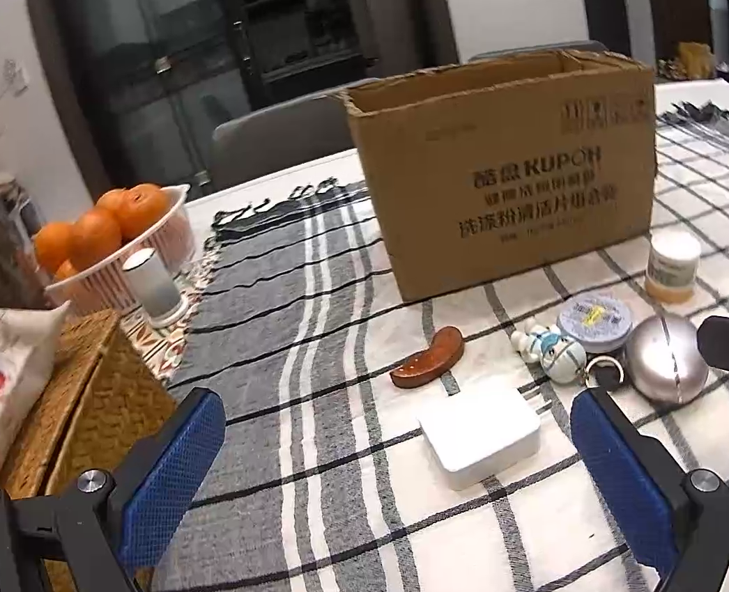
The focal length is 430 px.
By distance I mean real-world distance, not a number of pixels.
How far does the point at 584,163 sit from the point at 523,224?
6.6 cm

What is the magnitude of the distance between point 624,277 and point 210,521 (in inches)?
13.03

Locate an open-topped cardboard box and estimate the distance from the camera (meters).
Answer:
[508, 173], 0.270 meters

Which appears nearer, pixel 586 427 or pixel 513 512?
pixel 586 427

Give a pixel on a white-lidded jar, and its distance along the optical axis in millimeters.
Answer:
(672,265), 231 millimeters

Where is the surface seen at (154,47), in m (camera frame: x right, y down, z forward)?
(-0.834, -0.936, 1.305)

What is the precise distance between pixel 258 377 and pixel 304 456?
3.44 inches

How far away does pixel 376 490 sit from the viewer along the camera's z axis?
21.2 centimetres

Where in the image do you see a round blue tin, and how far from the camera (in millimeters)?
(594,320), 237 millimeters

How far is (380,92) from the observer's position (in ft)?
1.19

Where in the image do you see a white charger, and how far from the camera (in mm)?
[479,438], 196 mm

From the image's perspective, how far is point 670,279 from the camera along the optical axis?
0.24 metres

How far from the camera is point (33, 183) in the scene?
1396 mm

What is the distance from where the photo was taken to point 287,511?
0.698ft

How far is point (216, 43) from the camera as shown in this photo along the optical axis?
1.34 metres

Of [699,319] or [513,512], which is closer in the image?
[513,512]

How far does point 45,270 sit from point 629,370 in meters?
0.65

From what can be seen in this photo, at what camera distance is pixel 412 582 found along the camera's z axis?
0.540 ft

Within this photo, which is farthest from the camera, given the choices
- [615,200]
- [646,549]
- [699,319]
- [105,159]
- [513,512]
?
[105,159]

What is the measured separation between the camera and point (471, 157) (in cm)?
26.1

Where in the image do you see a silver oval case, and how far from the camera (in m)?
[666,358], 0.187 m

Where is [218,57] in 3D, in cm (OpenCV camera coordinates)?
(-57.0, -88.6, 137.3)

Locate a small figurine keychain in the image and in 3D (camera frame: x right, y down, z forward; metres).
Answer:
(548, 347), at (0.104, 0.030, 0.227)
